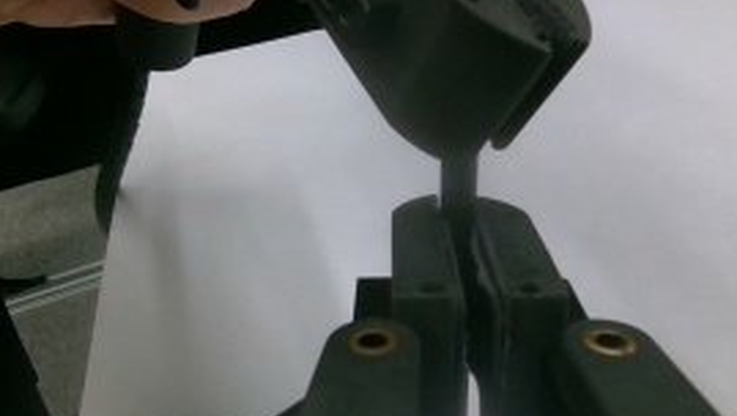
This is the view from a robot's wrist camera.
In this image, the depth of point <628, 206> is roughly 10 in.
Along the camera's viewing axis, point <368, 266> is 10 in out.
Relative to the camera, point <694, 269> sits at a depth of 9 in.
